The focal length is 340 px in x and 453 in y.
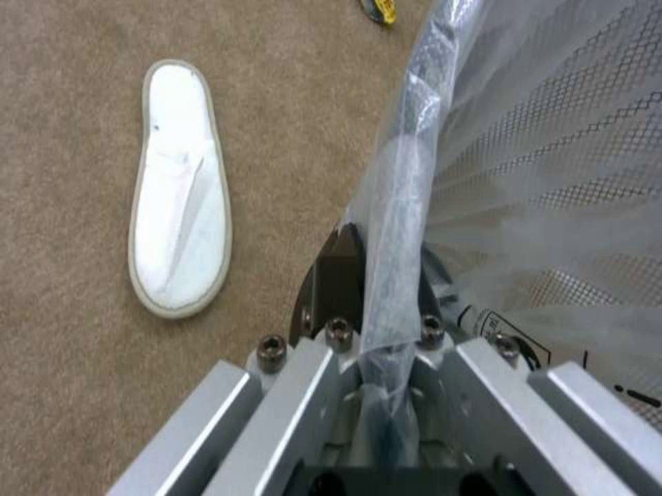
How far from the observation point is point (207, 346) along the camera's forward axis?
0.366 m

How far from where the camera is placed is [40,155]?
1.249ft

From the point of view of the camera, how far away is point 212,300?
382 millimetres

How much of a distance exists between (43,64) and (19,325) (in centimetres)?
25.2

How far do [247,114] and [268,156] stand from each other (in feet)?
0.194

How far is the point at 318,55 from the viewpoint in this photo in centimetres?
53.7

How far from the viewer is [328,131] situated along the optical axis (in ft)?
1.628

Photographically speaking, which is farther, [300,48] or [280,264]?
[300,48]

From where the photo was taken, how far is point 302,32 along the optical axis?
0.542m

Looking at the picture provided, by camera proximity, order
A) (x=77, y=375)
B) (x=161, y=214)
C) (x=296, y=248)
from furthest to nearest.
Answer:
(x=296, y=248)
(x=161, y=214)
(x=77, y=375)

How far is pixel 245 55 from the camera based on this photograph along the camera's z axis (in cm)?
49.9

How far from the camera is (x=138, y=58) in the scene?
45.2 centimetres

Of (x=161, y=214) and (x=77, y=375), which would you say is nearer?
(x=77, y=375)

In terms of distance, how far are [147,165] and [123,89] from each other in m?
0.106

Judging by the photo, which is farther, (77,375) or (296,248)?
(296,248)

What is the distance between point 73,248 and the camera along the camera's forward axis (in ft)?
1.182

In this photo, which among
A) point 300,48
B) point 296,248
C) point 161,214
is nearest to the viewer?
point 161,214

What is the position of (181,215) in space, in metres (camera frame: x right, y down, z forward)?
(-0.172, -0.030, 0.383)

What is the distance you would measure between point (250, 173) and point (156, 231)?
0.129 metres

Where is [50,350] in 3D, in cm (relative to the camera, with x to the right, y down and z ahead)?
(-27.8, 7.4, 32.8)

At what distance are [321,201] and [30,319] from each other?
0.331 metres

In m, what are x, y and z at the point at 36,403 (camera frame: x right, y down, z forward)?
(-0.278, 0.108, 0.313)

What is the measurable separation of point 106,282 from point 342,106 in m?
0.361
